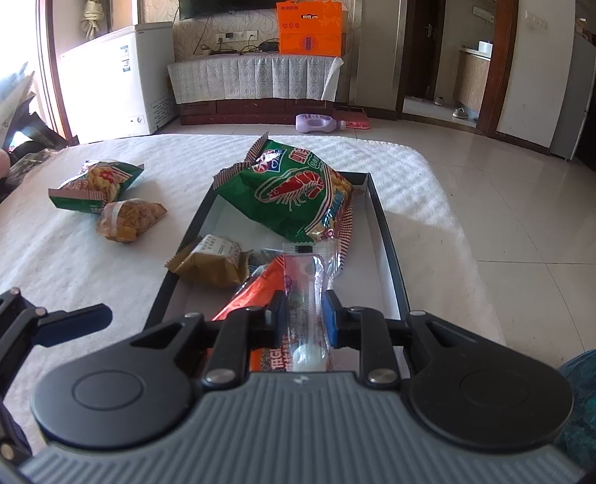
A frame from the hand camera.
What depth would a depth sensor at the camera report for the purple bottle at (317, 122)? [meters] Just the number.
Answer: 1.709
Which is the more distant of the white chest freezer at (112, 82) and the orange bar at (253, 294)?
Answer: white chest freezer
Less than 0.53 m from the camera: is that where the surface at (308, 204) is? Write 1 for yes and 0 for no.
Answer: 1
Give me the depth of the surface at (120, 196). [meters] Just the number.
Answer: 0.332
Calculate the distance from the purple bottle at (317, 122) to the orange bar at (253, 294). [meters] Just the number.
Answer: 1.720
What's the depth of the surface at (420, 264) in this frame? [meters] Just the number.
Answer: 0.255
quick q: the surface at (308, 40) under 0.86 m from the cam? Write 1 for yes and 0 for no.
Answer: 0
